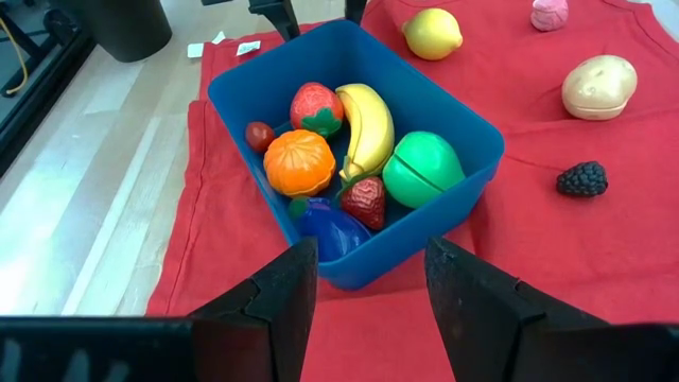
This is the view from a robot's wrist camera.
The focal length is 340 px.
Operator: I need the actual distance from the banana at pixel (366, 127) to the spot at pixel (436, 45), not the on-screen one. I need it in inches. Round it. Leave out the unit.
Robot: 5
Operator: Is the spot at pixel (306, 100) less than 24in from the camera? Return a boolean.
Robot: true
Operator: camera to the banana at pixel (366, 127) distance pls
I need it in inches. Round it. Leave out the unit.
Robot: 10
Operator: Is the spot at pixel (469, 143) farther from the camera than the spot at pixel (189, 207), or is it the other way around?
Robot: spot at pixel (189, 207)
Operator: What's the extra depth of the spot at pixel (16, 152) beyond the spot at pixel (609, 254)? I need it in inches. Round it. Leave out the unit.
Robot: 7
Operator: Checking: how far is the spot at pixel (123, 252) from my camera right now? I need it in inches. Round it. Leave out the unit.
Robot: 11
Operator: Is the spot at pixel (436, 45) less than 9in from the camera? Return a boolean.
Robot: false
